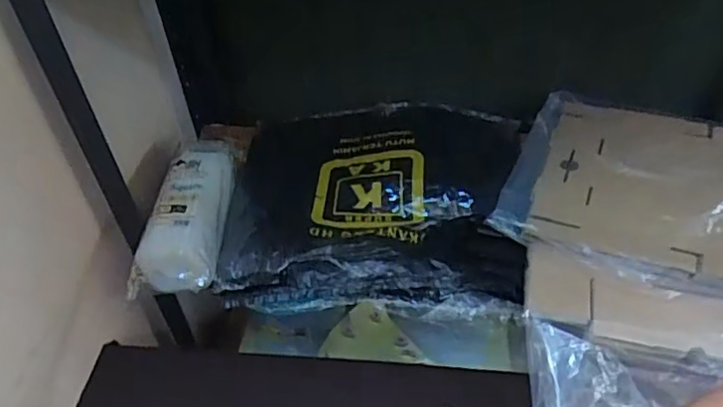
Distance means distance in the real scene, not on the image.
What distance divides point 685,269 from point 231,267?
529 mm

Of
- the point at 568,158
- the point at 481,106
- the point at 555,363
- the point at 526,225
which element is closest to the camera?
the point at 555,363

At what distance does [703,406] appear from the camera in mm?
423

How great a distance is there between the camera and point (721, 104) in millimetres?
906

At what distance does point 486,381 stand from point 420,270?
0.156 meters

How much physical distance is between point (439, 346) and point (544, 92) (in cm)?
48.5

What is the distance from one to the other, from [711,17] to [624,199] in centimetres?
29.1

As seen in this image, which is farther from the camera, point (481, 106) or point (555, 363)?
point (481, 106)

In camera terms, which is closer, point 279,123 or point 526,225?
point 526,225

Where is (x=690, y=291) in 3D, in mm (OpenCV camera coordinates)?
(365, 98, 664)

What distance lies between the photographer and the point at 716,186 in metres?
0.741

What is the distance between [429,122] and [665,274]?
400 mm

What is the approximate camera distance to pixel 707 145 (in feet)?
2.571

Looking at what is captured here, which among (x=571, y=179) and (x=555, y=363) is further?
(x=571, y=179)

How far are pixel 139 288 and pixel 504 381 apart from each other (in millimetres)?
451

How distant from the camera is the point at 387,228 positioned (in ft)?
2.503

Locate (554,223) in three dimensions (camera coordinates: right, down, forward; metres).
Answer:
(0.234, 0.025, 0.726)

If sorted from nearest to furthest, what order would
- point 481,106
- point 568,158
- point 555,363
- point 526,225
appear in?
point 555,363 < point 526,225 < point 568,158 < point 481,106

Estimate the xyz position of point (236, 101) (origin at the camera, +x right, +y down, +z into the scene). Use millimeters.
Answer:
(-194, -158, 931)

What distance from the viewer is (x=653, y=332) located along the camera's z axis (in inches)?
25.47

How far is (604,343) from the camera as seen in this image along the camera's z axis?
2.112ft

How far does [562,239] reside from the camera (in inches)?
28.10

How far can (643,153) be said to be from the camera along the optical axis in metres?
0.790
